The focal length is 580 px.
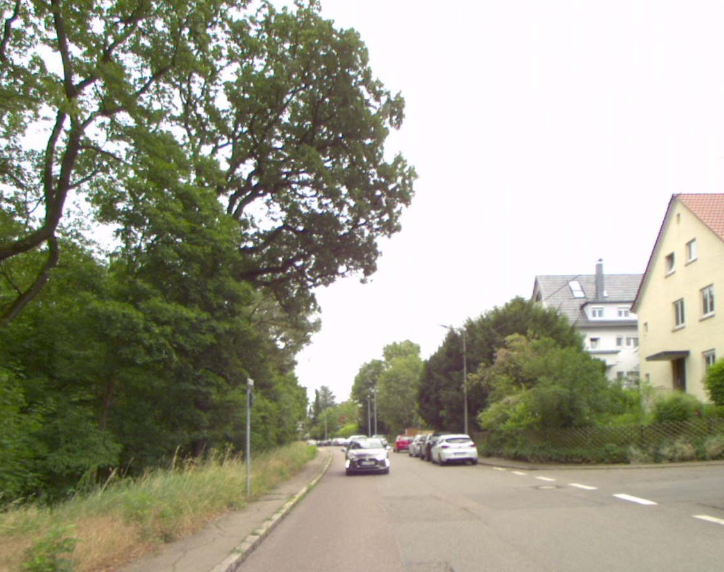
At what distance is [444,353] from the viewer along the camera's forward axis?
130ft

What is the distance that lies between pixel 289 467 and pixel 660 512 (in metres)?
15.5

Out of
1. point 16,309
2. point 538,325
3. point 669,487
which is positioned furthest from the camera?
point 538,325

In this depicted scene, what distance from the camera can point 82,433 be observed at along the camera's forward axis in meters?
14.6

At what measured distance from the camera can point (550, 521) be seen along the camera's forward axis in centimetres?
948

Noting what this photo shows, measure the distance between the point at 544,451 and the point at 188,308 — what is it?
1507 centimetres

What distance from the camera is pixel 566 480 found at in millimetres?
16640

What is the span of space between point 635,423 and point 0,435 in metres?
20.7

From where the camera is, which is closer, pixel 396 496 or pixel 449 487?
pixel 396 496

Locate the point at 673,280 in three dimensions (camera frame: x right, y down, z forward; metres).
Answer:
(15.93, -0.09, 30.86)

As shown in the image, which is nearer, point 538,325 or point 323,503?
point 323,503

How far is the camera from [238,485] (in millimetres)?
13010

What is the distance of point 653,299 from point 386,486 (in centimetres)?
2253

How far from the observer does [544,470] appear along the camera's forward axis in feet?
68.9

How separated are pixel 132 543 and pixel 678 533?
7815mm

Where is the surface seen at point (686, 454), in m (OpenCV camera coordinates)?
(11.27, 5.76, 19.43)

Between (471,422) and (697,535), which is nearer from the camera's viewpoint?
(697,535)

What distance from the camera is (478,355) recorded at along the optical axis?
3569cm

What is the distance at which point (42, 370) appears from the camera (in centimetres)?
2421

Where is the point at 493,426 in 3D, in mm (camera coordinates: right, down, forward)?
(6988, 7382, 30167)

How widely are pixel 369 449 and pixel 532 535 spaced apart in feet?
46.7

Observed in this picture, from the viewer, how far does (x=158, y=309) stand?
15.6m

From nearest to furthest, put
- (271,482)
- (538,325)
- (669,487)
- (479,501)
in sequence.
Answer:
(479,501)
(669,487)
(271,482)
(538,325)
